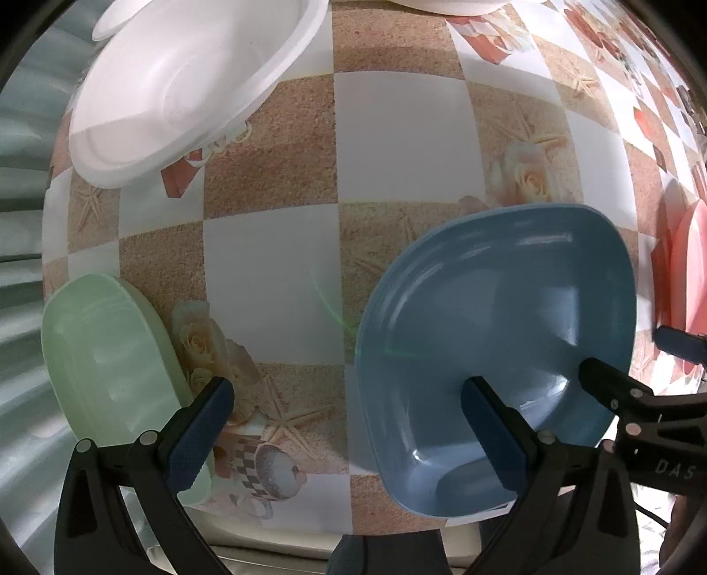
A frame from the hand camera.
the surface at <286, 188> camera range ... 10.1cm.
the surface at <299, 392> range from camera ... 11.5cm.
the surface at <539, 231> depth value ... 9.0cm.
